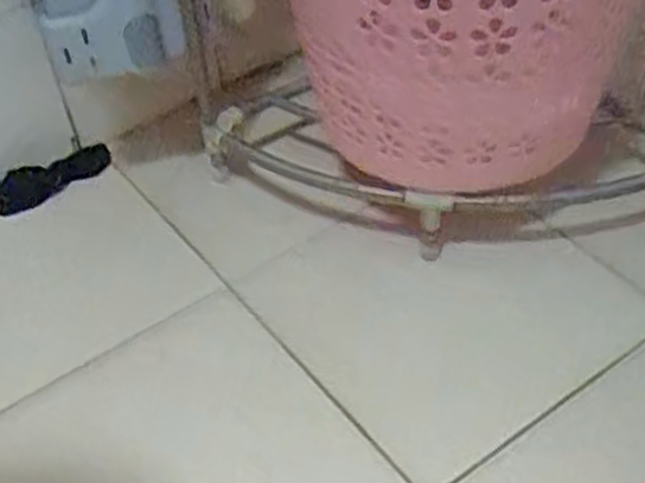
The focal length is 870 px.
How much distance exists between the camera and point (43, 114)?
40.26 inches

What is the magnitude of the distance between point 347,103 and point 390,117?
0.156 feet

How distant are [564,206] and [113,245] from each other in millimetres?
480

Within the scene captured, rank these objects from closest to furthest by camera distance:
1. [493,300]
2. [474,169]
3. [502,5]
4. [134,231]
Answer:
[502,5] < [474,169] < [493,300] < [134,231]

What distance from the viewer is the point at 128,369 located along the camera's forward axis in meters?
0.75

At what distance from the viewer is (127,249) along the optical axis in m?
0.95

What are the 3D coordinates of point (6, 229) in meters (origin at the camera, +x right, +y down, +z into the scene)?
(-0.357, -0.014, 0.975)

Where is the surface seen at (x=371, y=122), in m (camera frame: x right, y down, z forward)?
(0.044, -0.107, 0.784)

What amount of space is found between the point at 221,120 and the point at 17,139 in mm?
258

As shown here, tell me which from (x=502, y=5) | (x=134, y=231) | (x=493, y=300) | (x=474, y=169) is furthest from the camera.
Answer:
(x=134, y=231)

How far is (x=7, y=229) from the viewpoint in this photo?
0.97 metres

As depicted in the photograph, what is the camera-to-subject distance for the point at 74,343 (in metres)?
0.90

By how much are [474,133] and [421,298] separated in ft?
0.70

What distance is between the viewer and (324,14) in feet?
2.40

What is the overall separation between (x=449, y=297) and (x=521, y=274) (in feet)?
0.24

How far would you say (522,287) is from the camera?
849 mm

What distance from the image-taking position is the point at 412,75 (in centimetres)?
71.9

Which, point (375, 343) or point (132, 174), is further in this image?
point (132, 174)

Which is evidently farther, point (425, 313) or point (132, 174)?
point (132, 174)

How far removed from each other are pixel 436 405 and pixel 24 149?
55.8 centimetres

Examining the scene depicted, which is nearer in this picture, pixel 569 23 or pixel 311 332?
pixel 569 23

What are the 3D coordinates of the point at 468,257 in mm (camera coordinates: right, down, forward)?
(143, 16, 857)

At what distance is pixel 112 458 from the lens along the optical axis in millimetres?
702
